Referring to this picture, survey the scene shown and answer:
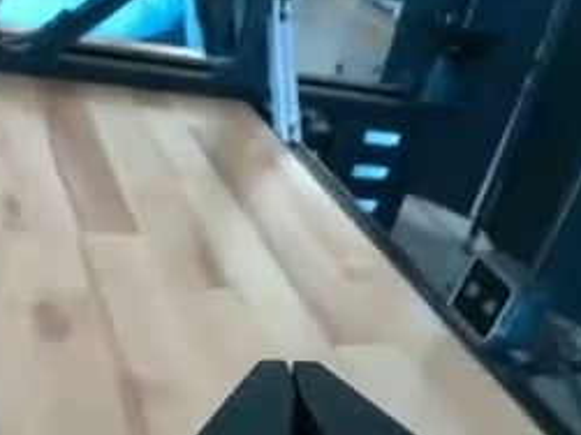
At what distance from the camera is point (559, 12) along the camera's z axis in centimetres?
244.2

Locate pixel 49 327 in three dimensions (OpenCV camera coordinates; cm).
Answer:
(-12.7, 5.8, 38.2)

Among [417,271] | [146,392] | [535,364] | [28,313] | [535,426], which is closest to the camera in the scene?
[146,392]

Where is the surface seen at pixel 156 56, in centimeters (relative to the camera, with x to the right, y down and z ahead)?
(-14.6, -17.3, 81.2)

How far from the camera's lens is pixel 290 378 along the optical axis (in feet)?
0.32

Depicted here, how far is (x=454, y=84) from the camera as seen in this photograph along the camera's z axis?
926 mm

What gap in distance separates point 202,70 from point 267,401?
76.3cm

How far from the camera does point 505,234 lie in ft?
8.82

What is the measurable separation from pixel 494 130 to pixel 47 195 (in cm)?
235.9

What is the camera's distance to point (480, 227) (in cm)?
277.3

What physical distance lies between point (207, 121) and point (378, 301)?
0.31 m

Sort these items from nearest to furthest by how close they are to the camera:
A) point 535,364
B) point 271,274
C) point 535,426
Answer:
point 535,426 < point 535,364 < point 271,274

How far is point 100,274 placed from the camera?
440mm

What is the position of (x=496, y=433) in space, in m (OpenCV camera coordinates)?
(0.110, 0.117, 0.406)

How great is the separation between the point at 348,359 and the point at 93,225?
0.19 m

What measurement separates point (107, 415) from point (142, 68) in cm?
50.6

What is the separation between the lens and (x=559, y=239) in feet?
8.12

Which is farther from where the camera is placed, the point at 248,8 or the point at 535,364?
the point at 248,8

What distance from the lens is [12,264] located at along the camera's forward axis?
0.42 m

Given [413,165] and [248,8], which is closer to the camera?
[248,8]

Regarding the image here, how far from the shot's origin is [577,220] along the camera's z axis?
2434 millimetres

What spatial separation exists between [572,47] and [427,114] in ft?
5.55

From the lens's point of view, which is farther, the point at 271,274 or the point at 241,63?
the point at 241,63
